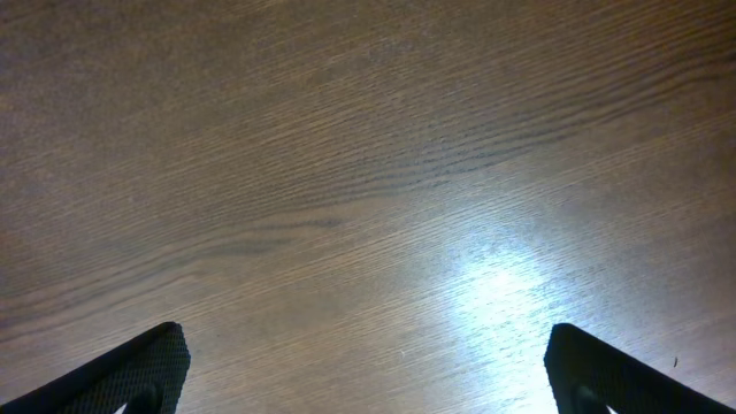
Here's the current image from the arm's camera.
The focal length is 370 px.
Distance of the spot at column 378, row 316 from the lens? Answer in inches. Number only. 10.8
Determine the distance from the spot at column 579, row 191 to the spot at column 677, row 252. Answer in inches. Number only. 4.0
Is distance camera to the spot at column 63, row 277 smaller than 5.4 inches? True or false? false
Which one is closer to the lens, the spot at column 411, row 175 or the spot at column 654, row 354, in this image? spot at column 411, row 175
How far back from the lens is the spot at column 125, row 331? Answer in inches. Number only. 10.2
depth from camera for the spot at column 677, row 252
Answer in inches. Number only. 11.1
